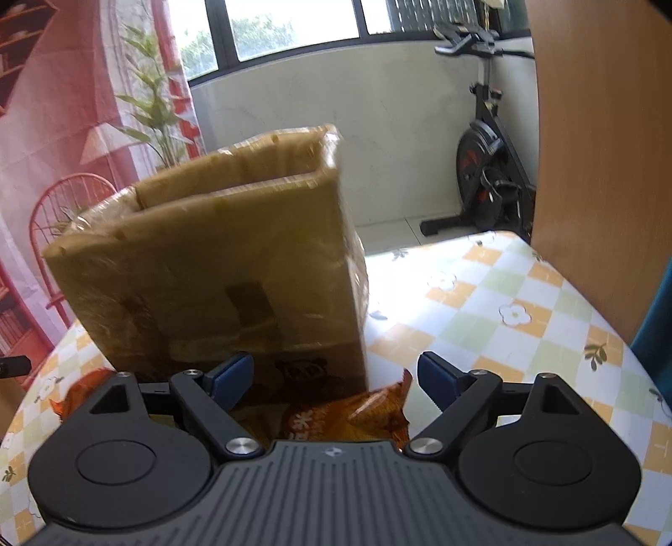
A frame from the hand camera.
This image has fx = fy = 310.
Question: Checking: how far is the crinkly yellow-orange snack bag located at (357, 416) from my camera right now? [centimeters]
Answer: 20.4

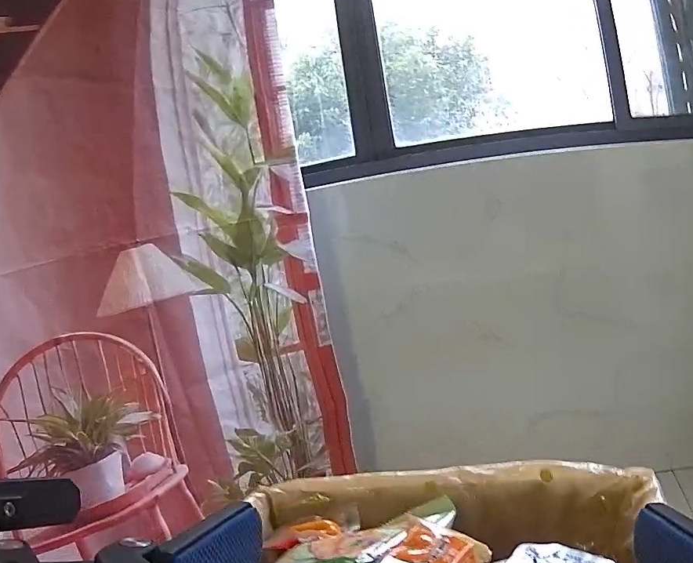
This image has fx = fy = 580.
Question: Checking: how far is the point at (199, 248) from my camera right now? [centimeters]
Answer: 129.1

